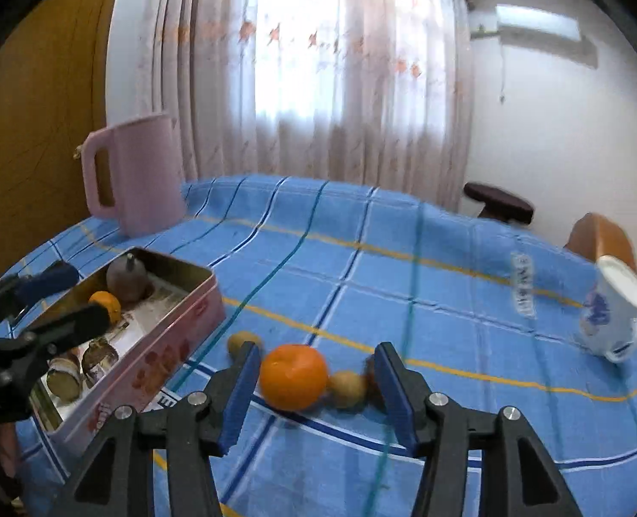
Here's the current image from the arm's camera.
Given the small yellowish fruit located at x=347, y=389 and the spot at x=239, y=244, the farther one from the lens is the spot at x=239, y=244.
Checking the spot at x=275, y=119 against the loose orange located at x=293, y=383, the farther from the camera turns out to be the spot at x=275, y=119.
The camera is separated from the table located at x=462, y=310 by 24.3 centimeters.
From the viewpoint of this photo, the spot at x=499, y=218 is 157.9 centimeters away.
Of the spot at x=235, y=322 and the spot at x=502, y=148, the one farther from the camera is the spot at x=502, y=148.
